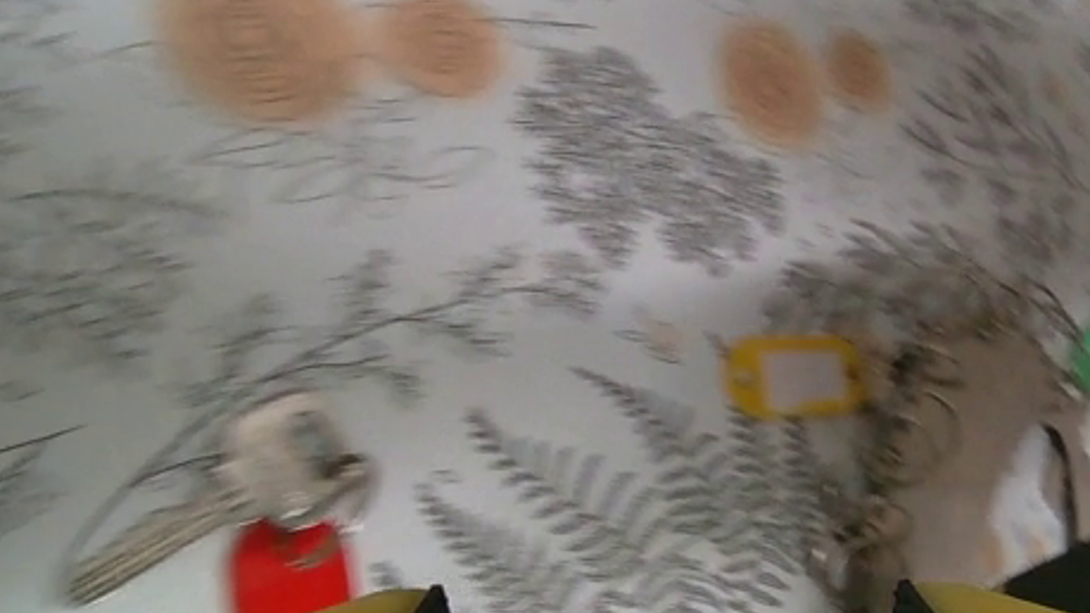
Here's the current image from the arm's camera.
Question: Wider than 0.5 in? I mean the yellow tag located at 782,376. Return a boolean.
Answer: true

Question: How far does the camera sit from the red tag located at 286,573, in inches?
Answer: 6.8

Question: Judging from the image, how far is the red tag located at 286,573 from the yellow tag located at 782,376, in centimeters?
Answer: 13.8

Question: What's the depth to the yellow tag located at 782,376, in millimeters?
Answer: 257

